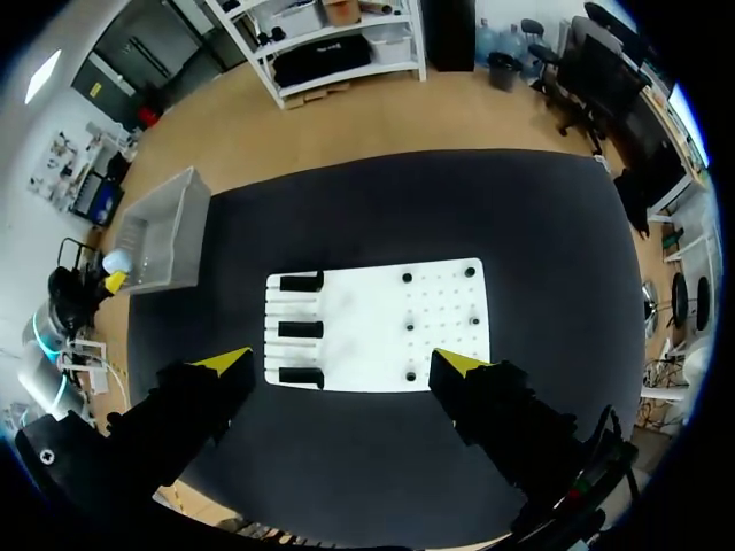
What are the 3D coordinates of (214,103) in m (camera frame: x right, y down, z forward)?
(-1.635, -1.952, 2.044)

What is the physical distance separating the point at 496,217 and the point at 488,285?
9.9 cm

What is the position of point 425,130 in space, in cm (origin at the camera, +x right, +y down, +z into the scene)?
(44.0, -82.9, 124.5)

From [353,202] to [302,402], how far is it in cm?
29.5

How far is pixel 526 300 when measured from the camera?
25.5 cm

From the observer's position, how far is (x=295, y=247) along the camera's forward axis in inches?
13.96

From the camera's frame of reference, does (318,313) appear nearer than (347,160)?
Yes

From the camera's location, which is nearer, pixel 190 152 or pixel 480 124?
pixel 480 124

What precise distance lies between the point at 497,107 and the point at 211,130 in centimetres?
248.9

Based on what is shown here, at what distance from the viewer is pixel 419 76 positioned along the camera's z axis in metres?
1.338

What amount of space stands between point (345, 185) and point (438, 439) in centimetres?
38.7

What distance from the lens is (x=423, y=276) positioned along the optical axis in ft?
0.967

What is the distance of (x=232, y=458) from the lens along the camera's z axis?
0.931ft

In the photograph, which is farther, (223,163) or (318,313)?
(223,163)

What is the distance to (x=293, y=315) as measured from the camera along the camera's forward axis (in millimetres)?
321

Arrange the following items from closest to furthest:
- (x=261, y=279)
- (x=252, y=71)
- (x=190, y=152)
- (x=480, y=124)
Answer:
(x=261, y=279) → (x=480, y=124) → (x=190, y=152) → (x=252, y=71)

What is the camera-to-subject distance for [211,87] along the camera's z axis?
2286mm

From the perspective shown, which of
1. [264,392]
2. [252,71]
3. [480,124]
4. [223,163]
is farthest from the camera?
[252,71]

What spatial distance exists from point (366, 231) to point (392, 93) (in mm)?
1623

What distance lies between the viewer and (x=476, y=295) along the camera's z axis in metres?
0.272

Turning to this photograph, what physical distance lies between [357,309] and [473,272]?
15.2cm

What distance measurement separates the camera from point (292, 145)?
145.8cm

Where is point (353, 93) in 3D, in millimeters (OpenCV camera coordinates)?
(7, -1311, 1482)
